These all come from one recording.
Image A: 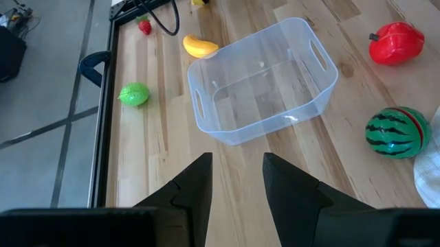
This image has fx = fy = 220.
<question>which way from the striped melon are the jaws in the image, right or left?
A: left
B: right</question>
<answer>A</answer>
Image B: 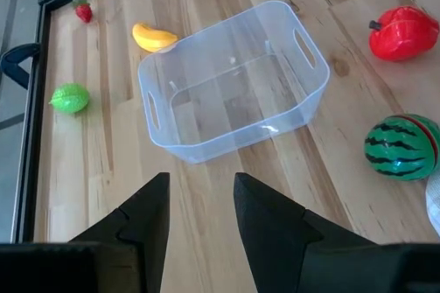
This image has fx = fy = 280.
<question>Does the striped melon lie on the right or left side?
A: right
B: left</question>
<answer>A</answer>
